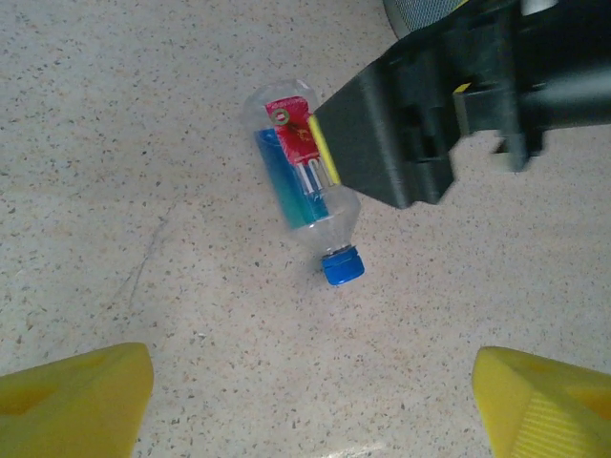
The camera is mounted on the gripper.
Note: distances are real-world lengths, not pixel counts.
Operator: Distance of pixel (543,168) relative to pixel (404,80)? Tell me briefly.
Robot: approx 17 in
Operator: Does pixel (404,80) appear closer to the camera than pixel (35,384) in this picture? Reply YES or NO.
Robot: NO.
Operator: What's the camera depth reading for pixel (543,168)? Tell me briefly.
Robot: 19 in or so.
Operator: Between pixel (8,123) and pixel (531,62), what's closest to the camera? Tell me briefly.
Robot: Pixel (531,62) is closer.
Operator: Estimate depth: pixel (290,405). Tell me briefly.
Robot: It's about 11 in away.
Operator: How far is pixel (558,324) from where the picture was taken? Tell me briefly.
Robot: Pixel (558,324) sits about 16 in away.
Operator: Not the pixel distance, the real one: how far is pixel (8,123) from pixel (35,384)? Tell me briefly.
Robot: roughly 10 in
Operator: Let me check the distance from pixel (558,324) to pixel (290,405). Tell me briefly.
Robot: ~13 in
